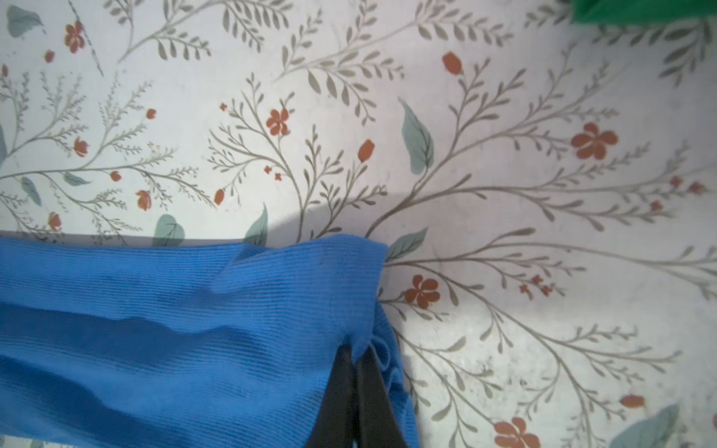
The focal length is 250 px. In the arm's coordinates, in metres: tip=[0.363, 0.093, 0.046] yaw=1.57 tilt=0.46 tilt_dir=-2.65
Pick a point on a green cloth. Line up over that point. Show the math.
Green cloth: at (626, 16)
Where the gripper would land: (365, 327)
Error right in the picture: about 0.089 m
Error up in the picture: about 0.113 m
Picture right, in the arm's axes = (cos(yaw), sin(yaw)) = (cos(1.57), sin(1.57)) = (0.001, 1.000)
Picture up, in the arm's axes = (-sin(yaw), cos(yaw)) = (-1.000, 0.001)
Move = error right * picture right + error up * picture up = 0.089 * (0.001, 1.000) + 0.113 * (-1.000, 0.001) = (-0.113, 0.089) m
Goal = tip + move = (0.363, 0.093) + (-0.113, 0.089) = (0.250, 0.182) m
Distance to move = sqrt((-0.113)^2 + 0.089^2) = 0.144 m
Lined up already (within 0.02 m)? 0.144 >= 0.02, so no
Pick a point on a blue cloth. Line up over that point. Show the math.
Blue cloth: at (175, 347)
Where the gripper would land: (365, 327)
Error right in the picture: about -0.107 m
Error up in the picture: about -0.020 m
Picture right, in the arm's axes = (cos(yaw), sin(yaw)) = (cos(1.57), sin(1.57)) = (0.001, 1.000)
Picture up, in the arm's axes = (-sin(yaw), cos(yaw)) = (-1.000, 0.001)
Move = error right * picture right + error up * picture up = -0.107 * (0.001, 1.000) + (-0.020) * (-1.000, 0.001) = (0.020, -0.107) m
Goal = tip + move = (0.363, 0.093) + (0.020, -0.107) = (0.383, -0.014) m
Distance to move = sqrt(0.020^2 + (-0.107)^2) = 0.109 m
Lined up already (within 0.02 m)? 0.109 >= 0.02, so no
